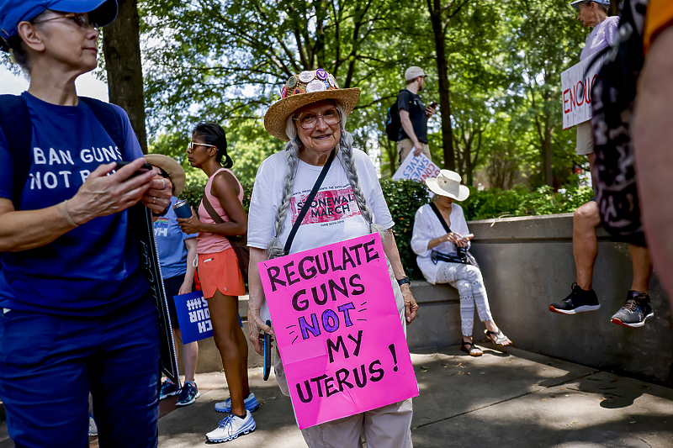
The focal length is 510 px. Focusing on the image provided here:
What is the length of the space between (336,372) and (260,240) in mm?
794

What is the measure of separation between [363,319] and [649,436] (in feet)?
7.63

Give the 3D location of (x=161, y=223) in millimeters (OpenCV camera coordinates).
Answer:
(-1722, -8, 5051)

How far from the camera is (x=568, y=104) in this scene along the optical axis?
4.71m

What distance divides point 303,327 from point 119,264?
3.18 ft

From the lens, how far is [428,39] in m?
13.0

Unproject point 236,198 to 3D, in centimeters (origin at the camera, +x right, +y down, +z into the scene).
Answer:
(-83, -21, 427)

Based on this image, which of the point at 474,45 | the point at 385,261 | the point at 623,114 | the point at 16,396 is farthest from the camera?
the point at 474,45

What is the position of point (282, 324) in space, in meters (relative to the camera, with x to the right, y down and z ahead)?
(-0.27, 0.50, 2.54)

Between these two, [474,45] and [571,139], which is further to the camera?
[571,139]

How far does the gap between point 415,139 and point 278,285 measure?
229 inches

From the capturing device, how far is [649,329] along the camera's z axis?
4.32 meters

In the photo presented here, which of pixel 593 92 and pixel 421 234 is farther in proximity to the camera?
pixel 421 234

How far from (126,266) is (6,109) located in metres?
0.68

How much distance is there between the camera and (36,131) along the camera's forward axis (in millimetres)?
1813

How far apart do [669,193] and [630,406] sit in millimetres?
4061

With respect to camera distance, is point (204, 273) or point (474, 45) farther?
point (474, 45)

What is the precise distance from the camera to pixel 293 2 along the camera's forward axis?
31.0 ft

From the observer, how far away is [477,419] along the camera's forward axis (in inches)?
158

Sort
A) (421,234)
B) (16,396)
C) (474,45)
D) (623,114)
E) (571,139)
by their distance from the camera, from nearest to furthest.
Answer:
(623,114), (16,396), (421,234), (474,45), (571,139)

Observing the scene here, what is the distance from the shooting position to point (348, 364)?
2543 millimetres

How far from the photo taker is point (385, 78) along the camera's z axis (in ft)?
53.4

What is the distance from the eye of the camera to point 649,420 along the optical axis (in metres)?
3.66
